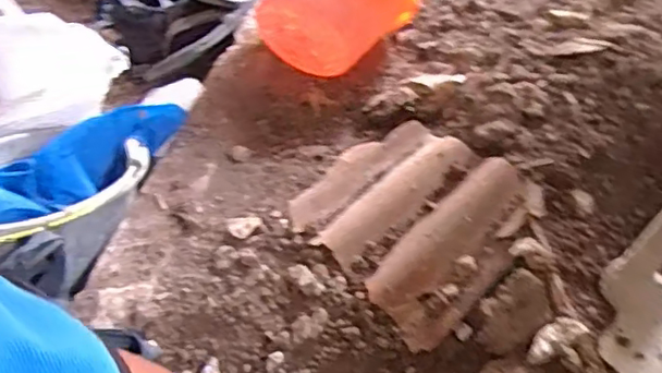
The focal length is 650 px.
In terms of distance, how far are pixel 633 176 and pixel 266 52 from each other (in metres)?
0.603

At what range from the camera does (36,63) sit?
1013 mm

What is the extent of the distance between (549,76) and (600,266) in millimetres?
265

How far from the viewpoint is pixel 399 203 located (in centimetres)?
77.6

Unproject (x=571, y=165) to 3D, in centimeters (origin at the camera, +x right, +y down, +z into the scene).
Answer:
(30.1, -2.7, 81.4)

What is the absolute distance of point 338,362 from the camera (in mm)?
691

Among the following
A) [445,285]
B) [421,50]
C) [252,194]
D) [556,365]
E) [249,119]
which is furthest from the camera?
[421,50]

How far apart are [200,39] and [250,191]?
480 millimetres

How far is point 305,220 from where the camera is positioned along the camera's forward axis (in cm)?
78.4

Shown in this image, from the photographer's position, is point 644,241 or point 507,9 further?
point 507,9

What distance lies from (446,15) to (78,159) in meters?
0.657

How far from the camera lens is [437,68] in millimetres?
1023

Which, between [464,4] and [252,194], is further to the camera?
[464,4]

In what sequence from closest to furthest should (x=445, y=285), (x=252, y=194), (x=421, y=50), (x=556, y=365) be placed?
1. (x=556, y=365)
2. (x=445, y=285)
3. (x=252, y=194)
4. (x=421, y=50)

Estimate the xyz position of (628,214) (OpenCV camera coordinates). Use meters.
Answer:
(0.373, 0.035, 0.813)

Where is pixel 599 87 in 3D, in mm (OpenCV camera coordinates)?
(352, -129, 851)

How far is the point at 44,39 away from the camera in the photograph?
100.2 cm

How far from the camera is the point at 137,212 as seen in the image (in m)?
0.820

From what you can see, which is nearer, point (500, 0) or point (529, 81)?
point (529, 81)

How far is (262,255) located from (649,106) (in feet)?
1.738

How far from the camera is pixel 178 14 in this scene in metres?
1.250

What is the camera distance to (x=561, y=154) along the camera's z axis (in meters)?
0.815

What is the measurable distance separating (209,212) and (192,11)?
1.872 feet
